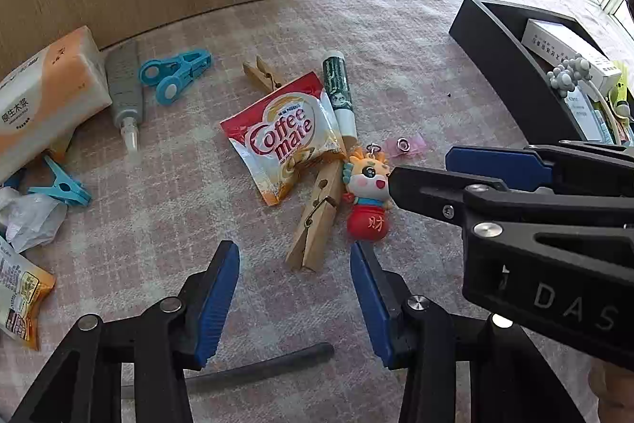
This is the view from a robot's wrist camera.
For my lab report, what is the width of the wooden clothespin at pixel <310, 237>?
0.6 inches

